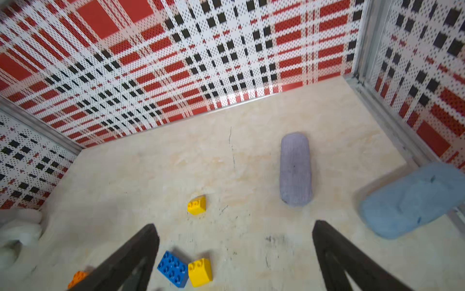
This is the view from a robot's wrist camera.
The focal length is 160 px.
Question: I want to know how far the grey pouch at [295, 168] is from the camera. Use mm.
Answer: approx. 329 millimeters

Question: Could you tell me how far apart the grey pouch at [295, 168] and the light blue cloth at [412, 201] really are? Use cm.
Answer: approx. 17.0 centimeters

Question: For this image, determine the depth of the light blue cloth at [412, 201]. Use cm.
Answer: approx. 24.5 centimeters

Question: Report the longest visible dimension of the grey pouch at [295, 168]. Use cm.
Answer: approx. 16.0 centimeters

